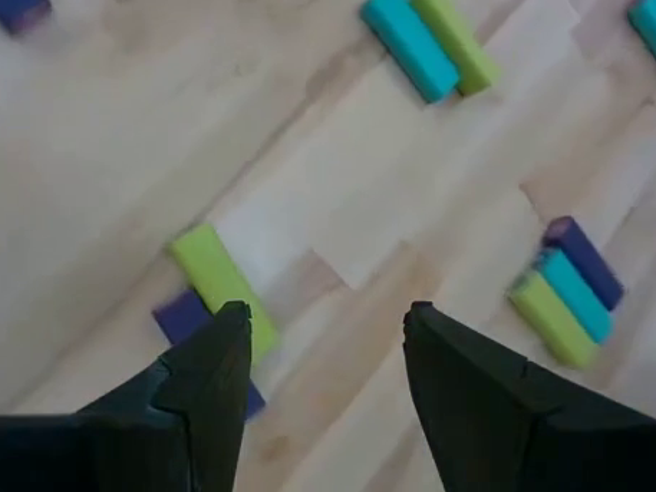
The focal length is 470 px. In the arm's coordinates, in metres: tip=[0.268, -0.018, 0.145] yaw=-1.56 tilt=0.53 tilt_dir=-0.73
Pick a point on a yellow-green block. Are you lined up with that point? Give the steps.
Yellow-green block: at (220, 284)
Where the gripper would land: (207, 286)
Offset right in the picture: about 0.006 m
Offset up in the picture: about 0.001 m
Picture right, in the arm's axes = (cos(yaw), sin(yaw)) = (cos(-1.56), sin(-1.56)) = (0.011, -1.000)
Picture up, in the arm's axes = (-sin(yaw), cos(yaw)) = (1.000, 0.011)
Move = offset right * picture right + offset up * picture up = 0.006 * (0.011, -1.000) + 0.001 * (1.000, 0.011) = (0.001, -0.006) m
Target = tip + move = (0.268, -0.018) + (0.001, -0.006) = (0.269, -0.024) m
Length of the move = sqrt(0.001^2 + (-0.006)^2) = 0.006 m
Lined up (within 0.02 m)? 0.006 < 0.02, so yes
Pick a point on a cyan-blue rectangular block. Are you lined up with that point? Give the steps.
Cyan-blue rectangular block: at (389, 15)
Where the gripper would land: (207, 286)
Offset right in the picture: about 0.110 m
Offset up in the picture: about 0.162 m
Picture right, in the arm's axes = (cos(yaw), sin(yaw)) = (cos(-1.56), sin(-1.56)) = (0.011, -1.000)
Picture up, in the arm's axes = (-sin(yaw), cos(yaw)) = (1.000, 0.011)
Move = offset right * picture right + offset up * picture up = 0.110 * (0.011, -1.000) + 0.162 * (1.000, 0.011) = (0.163, -0.108) m
Target = tip + move = (0.268, -0.018) + (0.163, -0.108) = (0.431, -0.126) m
Length of the move = sqrt(0.163^2 + (-0.108)^2) = 0.196 m
Lined up (within 0.02 m)? 0.196 >= 0.02, so no
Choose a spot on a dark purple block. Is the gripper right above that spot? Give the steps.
Dark purple block: at (564, 235)
Where the gripper would land: (207, 286)
Offset right in the picture: about 0.249 m
Offset up in the picture: about 0.028 m
Picture right, in the arm's axes = (cos(yaw), sin(yaw)) = (cos(-1.56), sin(-1.56)) = (0.011, -1.000)
Picture up, in the arm's axes = (-sin(yaw), cos(yaw)) = (1.000, 0.011)
Move = offset right * picture right + offset up * picture up = 0.249 * (0.011, -1.000) + 0.028 * (1.000, 0.011) = (0.031, -0.249) m
Target = tip + move = (0.268, -0.018) + (0.031, -0.249) = (0.299, -0.267) m
Length of the move = sqrt(0.031^2 + (-0.249)^2) = 0.251 m
Lined up (within 0.02 m)? 0.251 >= 0.02, so no
